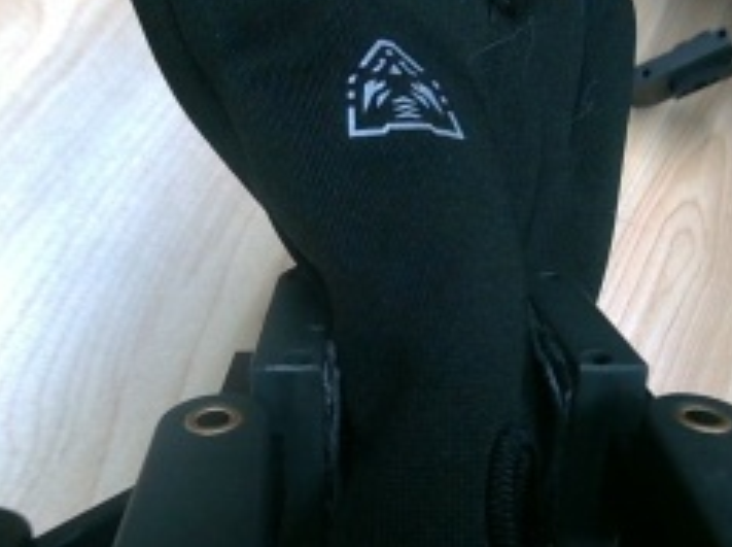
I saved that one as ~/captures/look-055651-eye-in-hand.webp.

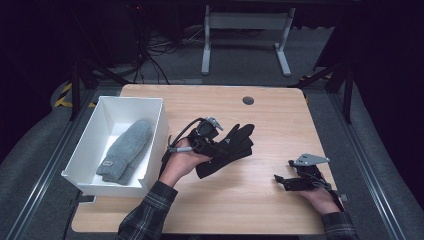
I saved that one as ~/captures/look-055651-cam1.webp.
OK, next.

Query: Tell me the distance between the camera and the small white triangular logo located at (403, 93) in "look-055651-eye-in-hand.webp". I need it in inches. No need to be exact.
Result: About 4 in
